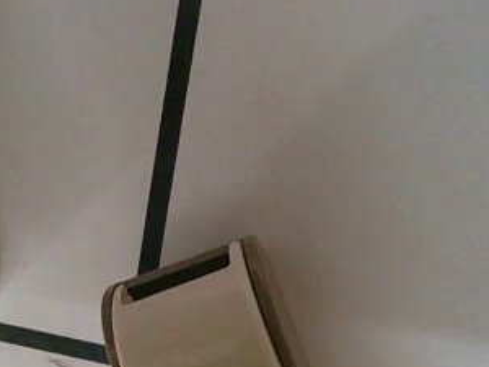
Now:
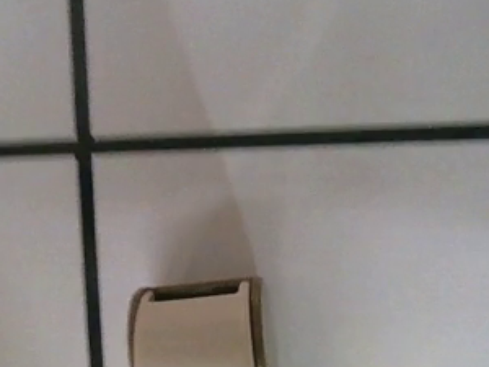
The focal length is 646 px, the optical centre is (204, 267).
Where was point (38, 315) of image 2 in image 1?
[105, 29]
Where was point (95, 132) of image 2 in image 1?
out of view
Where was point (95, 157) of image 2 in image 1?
out of view
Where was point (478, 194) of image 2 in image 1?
out of view
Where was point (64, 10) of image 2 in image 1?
out of view
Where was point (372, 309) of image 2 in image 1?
out of view
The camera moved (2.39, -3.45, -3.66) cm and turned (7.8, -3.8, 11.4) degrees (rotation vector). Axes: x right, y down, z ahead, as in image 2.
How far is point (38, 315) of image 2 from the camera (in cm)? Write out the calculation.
In image 1: (105, 29)
Lens distortion: small
Corrected for the turn = (105, 29) rotated by (-7.8, 3.8, -11.4) degrees = (117, 145)
Disparity in y = 145 - 315 = -170 px
Pixels from centre = 145 - 267 = -122 px
Depth = (focal length * move down - pixels from centre * move ahead) / disparity = (646 * (-3.45) - (-122) * (-3.66)) / (-170) = (-2228.7 - 446.52) / (-170) = -2675.22 / (-170) = 15.7 cm
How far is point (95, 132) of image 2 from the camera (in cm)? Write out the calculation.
In image 1: out of view, so can't triangulate
Estimated depth ~ 14.8 cm
